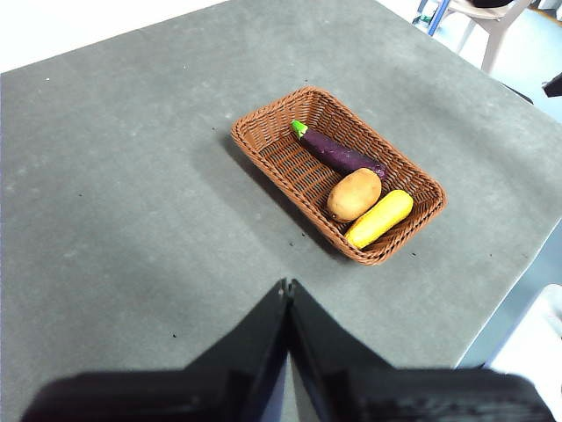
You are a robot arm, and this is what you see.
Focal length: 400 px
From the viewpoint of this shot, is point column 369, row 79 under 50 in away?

Yes.

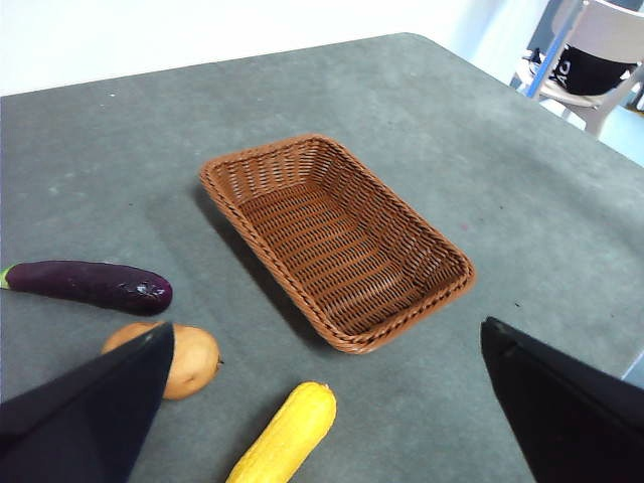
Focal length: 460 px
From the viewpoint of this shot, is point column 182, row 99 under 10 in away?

No.

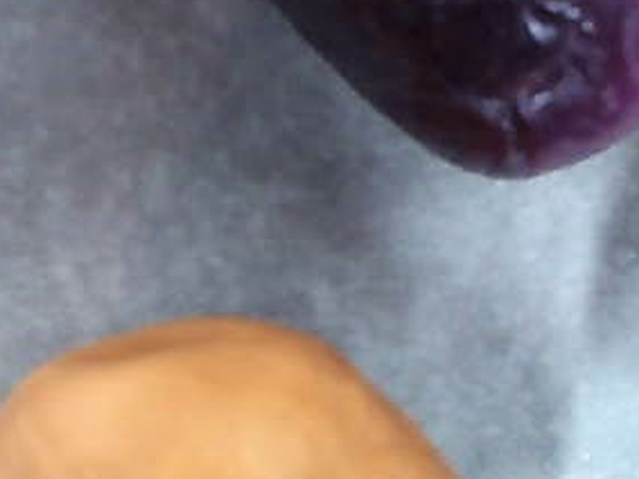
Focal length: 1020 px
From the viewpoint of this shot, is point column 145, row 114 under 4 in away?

No.

